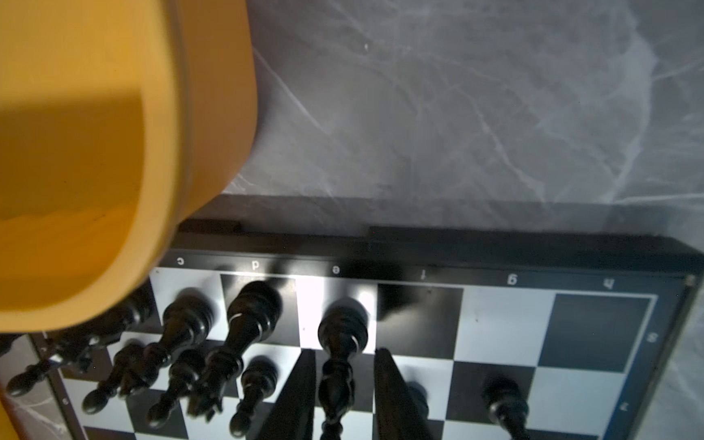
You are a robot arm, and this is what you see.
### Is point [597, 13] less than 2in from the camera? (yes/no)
no

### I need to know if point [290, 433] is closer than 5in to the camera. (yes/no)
yes

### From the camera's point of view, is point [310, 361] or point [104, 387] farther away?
point [104, 387]

